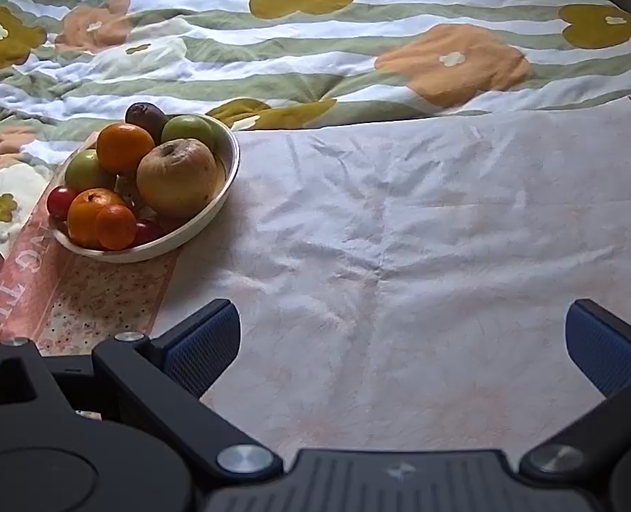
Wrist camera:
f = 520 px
- Depth check: is the surface at (200,7) in front of the surface at (415,172) from the camera's point of view? (yes/no)
- No.
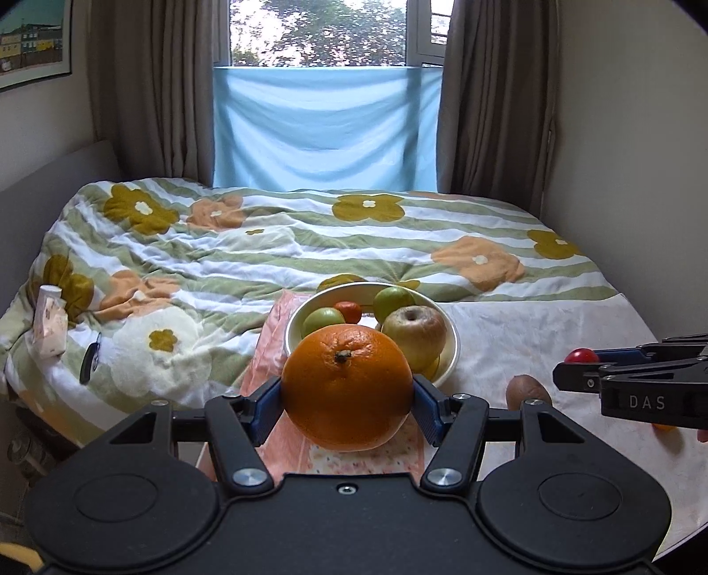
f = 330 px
- Depth check: is the surface at (450,453) in front of the surface at (577,298) from the camera's point of view? (yes/no)
- Yes.
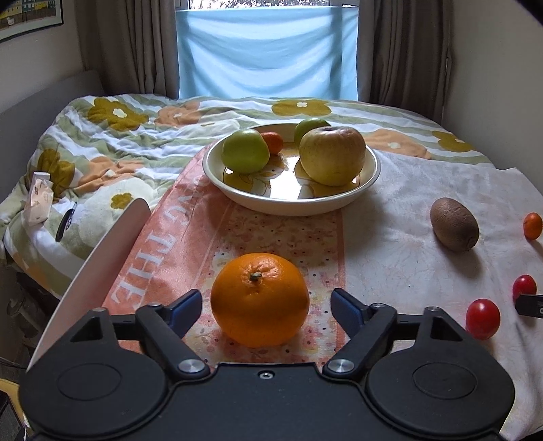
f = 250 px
- Depth check: is the surface at (191,54) in front of the surface at (81,166) from the camera's point of view? (yes/no)
- No.
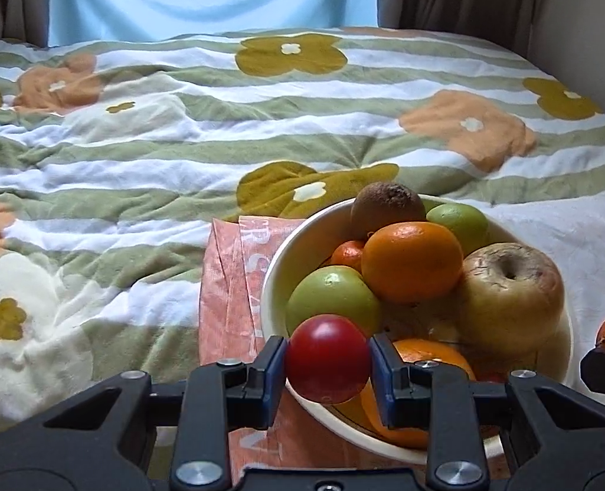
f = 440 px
- Depth check: is the surface at (26,232) in front of the surface at (408,232) from the camera's point of view? (yes/no)
- No.
